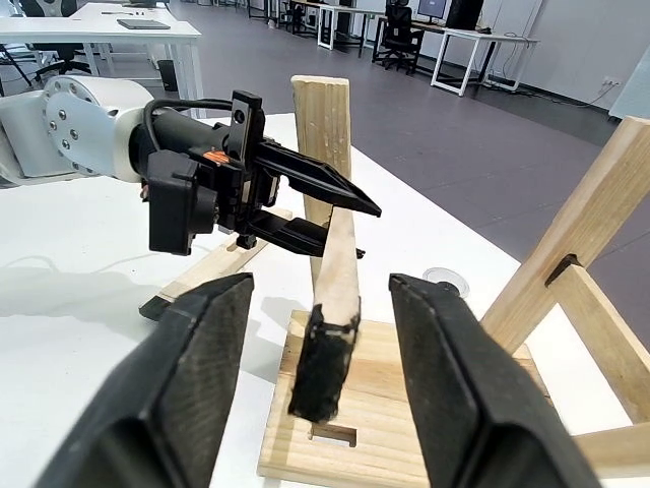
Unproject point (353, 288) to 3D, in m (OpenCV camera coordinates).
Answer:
(0.009, 0.008, 0.092)

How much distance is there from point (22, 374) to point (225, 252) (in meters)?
0.210

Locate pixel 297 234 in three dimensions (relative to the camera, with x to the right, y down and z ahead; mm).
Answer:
(-17, -18, 201)

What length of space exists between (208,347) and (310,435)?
0.650 ft

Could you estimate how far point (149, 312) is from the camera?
307 mm

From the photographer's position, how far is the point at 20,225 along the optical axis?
402 mm

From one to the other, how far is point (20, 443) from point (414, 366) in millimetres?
305

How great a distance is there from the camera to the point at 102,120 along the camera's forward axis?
0.186 m

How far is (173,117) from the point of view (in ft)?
0.636

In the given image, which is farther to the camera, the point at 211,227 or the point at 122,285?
the point at 122,285

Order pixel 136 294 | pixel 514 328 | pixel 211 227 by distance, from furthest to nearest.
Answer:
pixel 136 294
pixel 514 328
pixel 211 227

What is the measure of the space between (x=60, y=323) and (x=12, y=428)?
0.100m

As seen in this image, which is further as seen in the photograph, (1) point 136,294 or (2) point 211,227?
(1) point 136,294

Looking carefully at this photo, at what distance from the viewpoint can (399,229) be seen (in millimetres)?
482

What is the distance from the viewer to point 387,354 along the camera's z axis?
27.8 centimetres

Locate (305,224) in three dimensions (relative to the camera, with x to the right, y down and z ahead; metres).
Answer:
(-0.013, -0.025, 0.211)

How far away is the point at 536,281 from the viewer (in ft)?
0.769

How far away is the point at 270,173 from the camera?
0.641 feet

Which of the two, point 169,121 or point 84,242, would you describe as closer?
point 169,121

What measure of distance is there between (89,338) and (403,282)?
32.5 cm

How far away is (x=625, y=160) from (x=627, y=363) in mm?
123

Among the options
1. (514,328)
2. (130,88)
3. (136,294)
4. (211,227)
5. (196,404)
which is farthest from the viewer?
(136,294)

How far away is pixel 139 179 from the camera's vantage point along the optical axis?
0.684 feet
